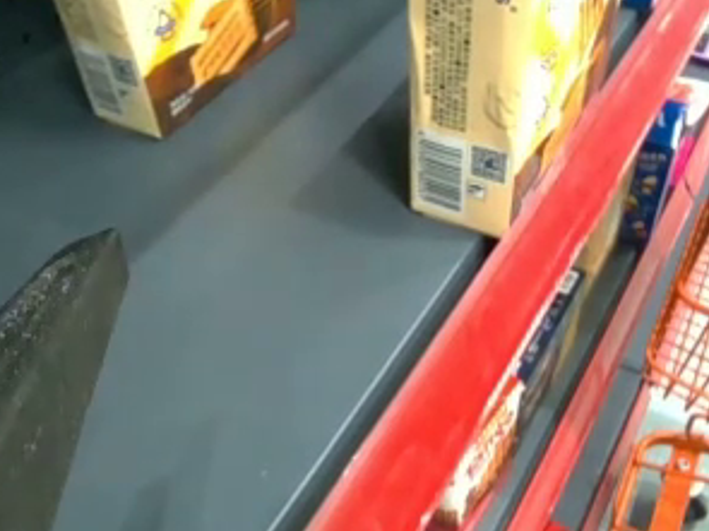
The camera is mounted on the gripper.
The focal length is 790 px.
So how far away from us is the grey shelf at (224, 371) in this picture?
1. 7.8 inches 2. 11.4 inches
2
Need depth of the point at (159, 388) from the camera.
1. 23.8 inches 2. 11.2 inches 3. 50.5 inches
2
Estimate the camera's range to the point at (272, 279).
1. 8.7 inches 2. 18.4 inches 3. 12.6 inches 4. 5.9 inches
3
